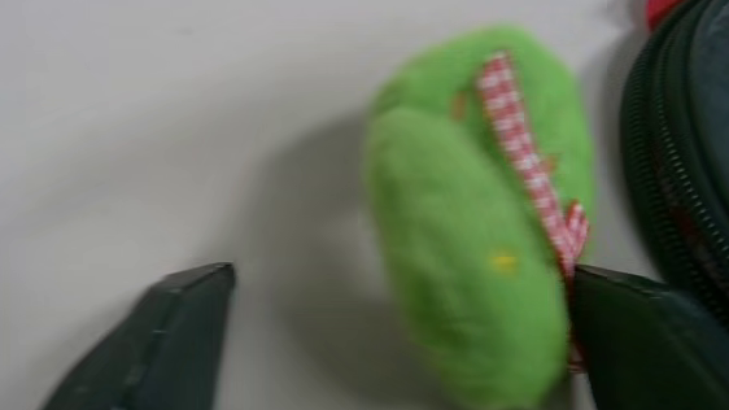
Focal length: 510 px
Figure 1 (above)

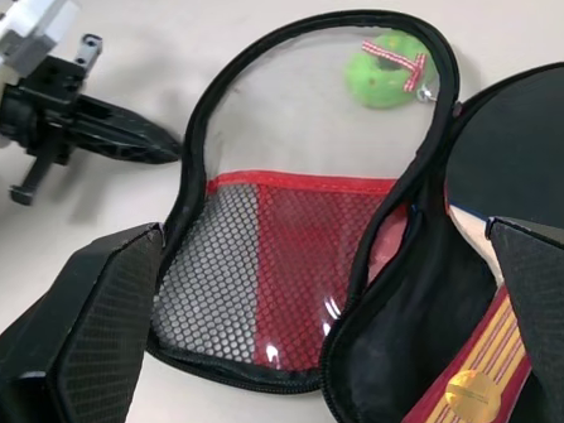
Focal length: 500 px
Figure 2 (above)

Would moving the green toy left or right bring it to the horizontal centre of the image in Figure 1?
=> Left
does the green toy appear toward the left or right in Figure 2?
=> Right
